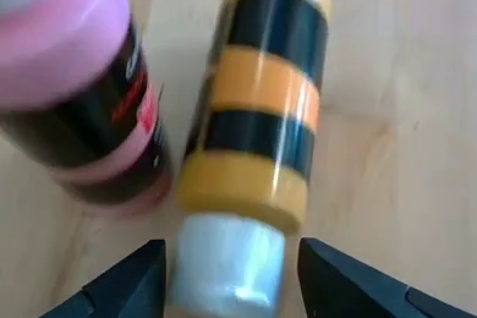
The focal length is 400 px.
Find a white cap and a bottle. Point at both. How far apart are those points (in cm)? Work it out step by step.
White cap: at (228, 274), depth ≈ 8.5 cm
Bottle: at (242, 193), depth ≈ 8.6 cm
Difference across the image ≈ 1.8 cm
Depth difference = 8.6 - 8.5 = 0.1 cm
Straight-line distance = sqrt(difference across the image^2 + depth difference^2) = sqrt(1.8^2 + 0.1^2) = 1.8 cm
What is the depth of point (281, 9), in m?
0.099
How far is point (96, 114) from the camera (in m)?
0.071
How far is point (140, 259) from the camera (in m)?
0.089
